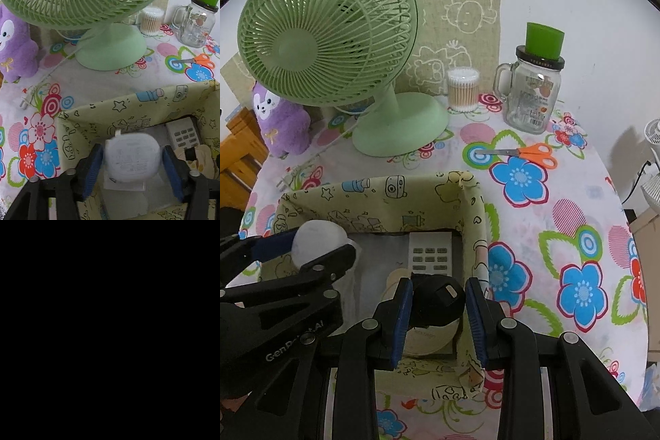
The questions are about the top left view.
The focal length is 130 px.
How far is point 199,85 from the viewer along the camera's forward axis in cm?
11.8

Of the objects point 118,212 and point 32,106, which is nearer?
point 118,212

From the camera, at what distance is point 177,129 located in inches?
6.67

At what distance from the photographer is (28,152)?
0.21 meters

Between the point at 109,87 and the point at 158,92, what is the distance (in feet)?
0.45

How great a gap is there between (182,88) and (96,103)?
8.8cm

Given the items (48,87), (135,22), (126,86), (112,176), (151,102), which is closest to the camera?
(112,176)

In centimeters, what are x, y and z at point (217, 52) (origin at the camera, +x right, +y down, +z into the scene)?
(31.1, -18.0, 26.6)

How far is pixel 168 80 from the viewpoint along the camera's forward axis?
0.781ft

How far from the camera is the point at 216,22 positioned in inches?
12.50

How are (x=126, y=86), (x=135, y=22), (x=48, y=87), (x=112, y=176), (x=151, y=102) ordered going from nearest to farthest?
1. (x=112, y=176)
2. (x=151, y=102)
3. (x=126, y=86)
4. (x=48, y=87)
5. (x=135, y=22)

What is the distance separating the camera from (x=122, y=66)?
26.0 cm

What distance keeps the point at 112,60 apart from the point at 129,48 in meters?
0.05

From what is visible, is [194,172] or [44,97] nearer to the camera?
[194,172]

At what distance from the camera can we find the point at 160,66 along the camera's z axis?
0.833 ft

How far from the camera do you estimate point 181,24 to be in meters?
0.25

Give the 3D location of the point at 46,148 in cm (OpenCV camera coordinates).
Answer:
(-11.6, 6.8, 21.1)

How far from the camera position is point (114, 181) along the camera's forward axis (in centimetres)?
12.1

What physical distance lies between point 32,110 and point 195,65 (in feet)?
1.25

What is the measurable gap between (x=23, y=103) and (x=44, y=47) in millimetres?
186

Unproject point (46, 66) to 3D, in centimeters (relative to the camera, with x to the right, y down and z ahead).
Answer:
(-16.3, -10.9, 29.4)

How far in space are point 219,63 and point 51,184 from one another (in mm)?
421

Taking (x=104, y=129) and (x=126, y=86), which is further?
(x=126, y=86)
